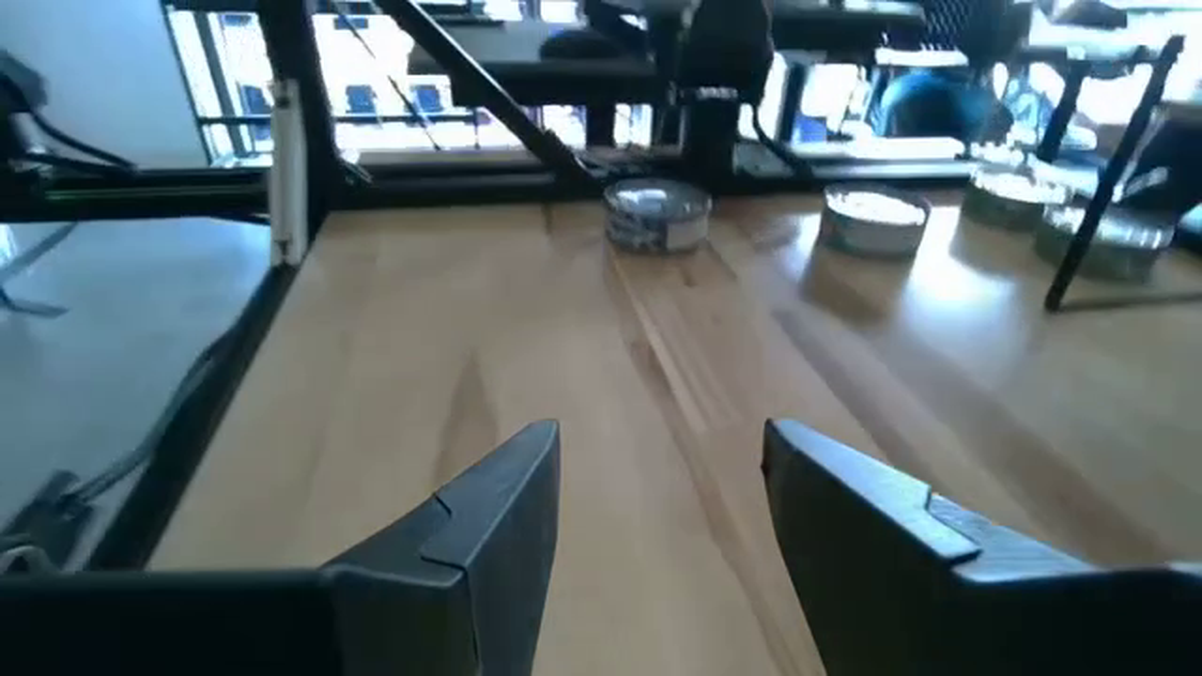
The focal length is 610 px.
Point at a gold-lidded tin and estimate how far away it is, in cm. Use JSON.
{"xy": [1133, 241], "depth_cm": 46.0}
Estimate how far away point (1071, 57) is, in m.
2.345
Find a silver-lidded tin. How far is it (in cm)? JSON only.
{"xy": [658, 209], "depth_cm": 47.9}
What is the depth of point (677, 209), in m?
0.482
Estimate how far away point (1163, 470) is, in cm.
29.2
